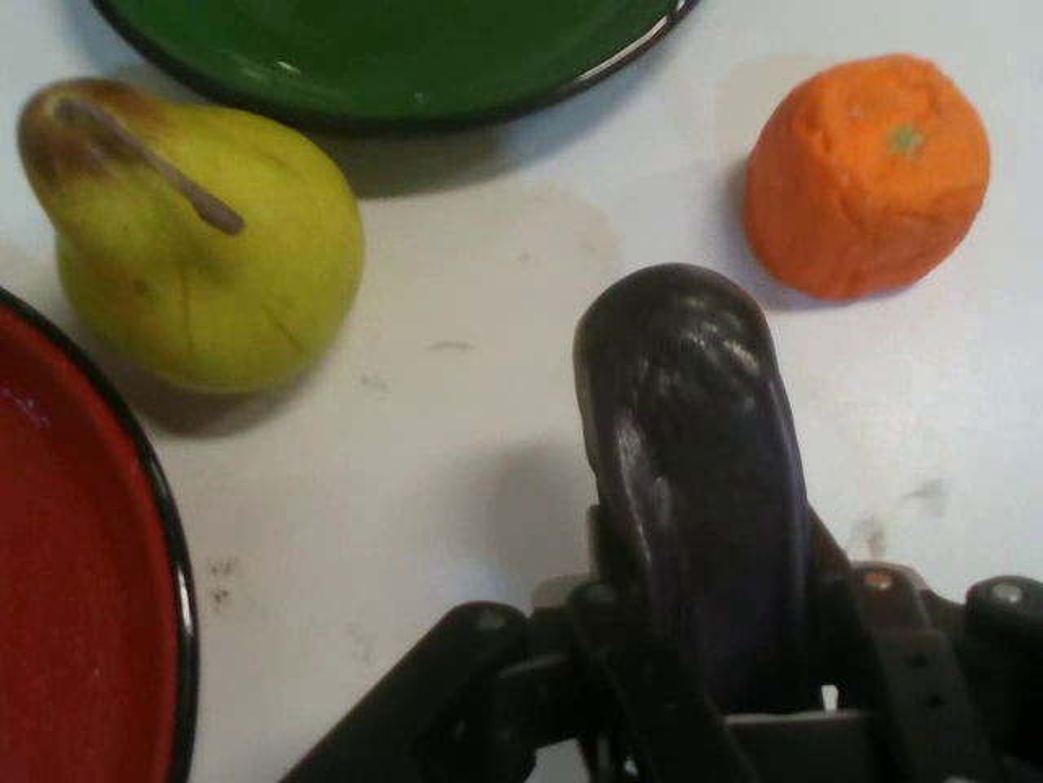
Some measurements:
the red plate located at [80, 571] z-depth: 0.266 meters
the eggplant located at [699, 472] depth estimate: 0.159 meters
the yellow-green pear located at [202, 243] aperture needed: 0.076 meters
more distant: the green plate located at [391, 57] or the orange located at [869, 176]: the green plate
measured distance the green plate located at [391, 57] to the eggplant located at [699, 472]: 0.198 meters
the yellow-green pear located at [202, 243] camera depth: 0.222 meters
